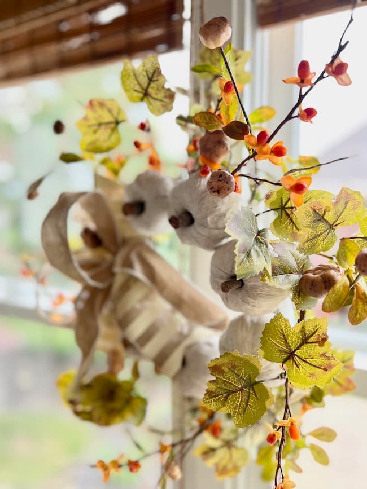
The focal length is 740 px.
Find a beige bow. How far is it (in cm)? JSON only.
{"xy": [126, 285], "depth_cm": 80.3}
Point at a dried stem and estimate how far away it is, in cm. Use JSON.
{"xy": [302, 95], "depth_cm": 60.9}
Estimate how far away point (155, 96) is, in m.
0.673
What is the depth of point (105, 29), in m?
0.933
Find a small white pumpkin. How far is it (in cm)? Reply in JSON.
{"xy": [243, 290], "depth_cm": 61.2}
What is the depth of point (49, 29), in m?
1.004
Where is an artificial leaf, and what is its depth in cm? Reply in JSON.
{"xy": [103, 400], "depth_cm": 81.1}
